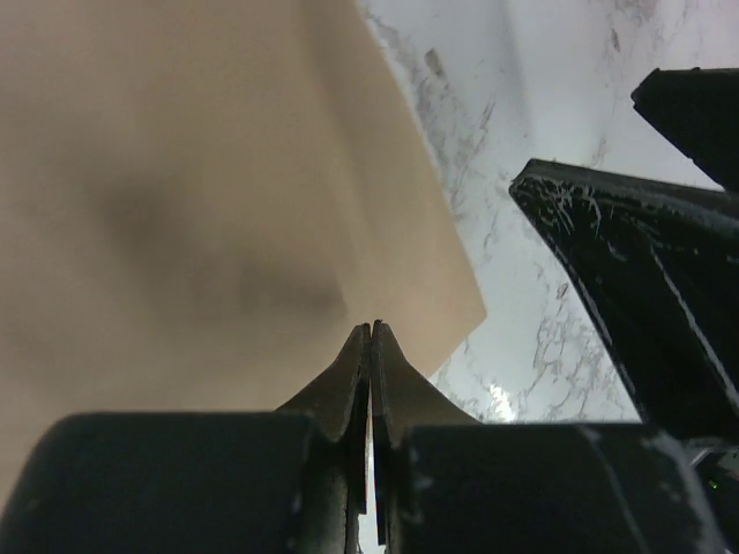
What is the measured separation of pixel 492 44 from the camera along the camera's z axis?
0.733 feet

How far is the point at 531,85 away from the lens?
24.0 centimetres

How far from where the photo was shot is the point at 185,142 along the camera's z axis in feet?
0.445

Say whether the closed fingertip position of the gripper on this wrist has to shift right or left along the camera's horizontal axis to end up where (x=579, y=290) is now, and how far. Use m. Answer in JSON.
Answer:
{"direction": "right", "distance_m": 0.060}

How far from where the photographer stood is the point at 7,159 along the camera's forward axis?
0.117m

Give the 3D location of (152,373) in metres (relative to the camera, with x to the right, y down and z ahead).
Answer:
(-0.070, 0.030, 0.142)

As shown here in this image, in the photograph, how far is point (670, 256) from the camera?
0.108 m

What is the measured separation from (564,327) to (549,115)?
0.443 ft

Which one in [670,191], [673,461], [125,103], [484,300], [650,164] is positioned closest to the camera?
[673,461]

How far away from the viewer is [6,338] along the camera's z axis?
122mm

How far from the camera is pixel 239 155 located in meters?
0.144

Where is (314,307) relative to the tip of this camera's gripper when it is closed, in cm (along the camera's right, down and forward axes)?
(-2.2, -0.8, 2.2)

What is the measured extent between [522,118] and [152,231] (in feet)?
0.642

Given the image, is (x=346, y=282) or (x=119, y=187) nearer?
(x=119, y=187)

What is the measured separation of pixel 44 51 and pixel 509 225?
0.216 metres

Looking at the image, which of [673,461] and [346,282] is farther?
[346,282]

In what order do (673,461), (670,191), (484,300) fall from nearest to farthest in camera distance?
(673,461) → (670,191) → (484,300)

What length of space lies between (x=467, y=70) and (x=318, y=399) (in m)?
0.191

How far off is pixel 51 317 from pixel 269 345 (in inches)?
2.62

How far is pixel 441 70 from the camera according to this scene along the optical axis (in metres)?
0.214

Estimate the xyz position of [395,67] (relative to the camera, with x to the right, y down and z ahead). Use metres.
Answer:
(0.009, -0.095, 0.203)

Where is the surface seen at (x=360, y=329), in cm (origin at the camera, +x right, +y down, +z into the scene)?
(-0.5, 1.6, 14.4)

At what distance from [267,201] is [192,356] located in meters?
0.056

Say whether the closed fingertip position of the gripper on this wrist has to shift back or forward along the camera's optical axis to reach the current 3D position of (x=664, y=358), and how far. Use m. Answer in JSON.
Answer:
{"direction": "back", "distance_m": 0.027}

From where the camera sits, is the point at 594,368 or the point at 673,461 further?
the point at 594,368

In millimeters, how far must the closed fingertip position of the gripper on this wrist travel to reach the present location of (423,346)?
66

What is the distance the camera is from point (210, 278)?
145mm
